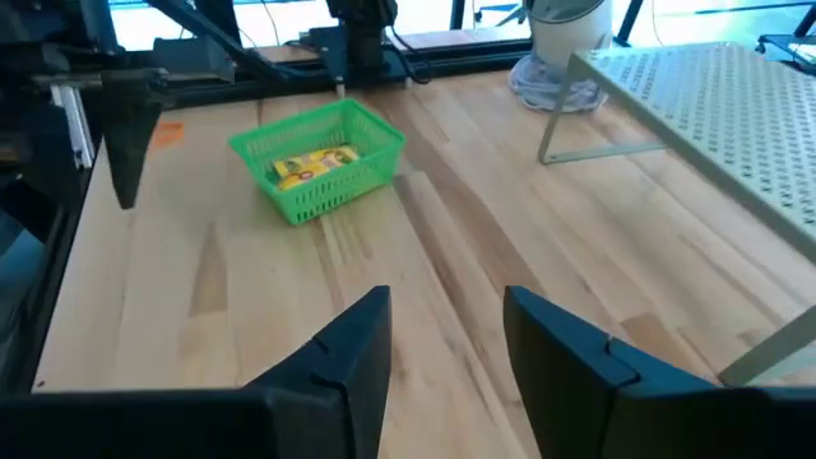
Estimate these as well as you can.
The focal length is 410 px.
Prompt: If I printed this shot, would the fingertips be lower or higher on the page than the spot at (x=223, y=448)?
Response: higher

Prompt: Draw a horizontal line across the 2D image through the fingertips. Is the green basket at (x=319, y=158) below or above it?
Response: above

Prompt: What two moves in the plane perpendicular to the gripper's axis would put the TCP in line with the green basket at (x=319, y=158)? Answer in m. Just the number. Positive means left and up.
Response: [0.119, -0.032]

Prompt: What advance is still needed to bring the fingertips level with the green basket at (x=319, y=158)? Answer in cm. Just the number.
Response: 36.0

